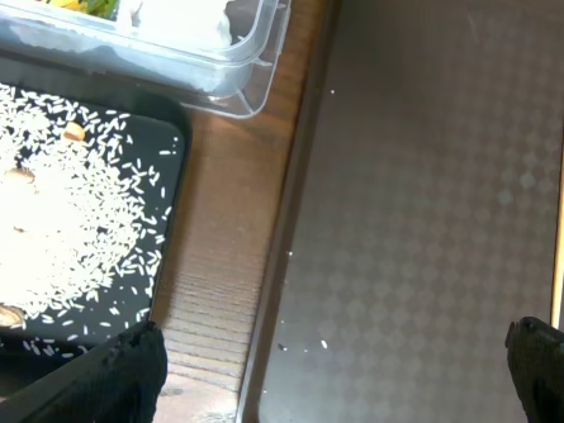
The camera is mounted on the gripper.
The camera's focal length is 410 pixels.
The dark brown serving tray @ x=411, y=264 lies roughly twenty-three centimetres from the fingertips.
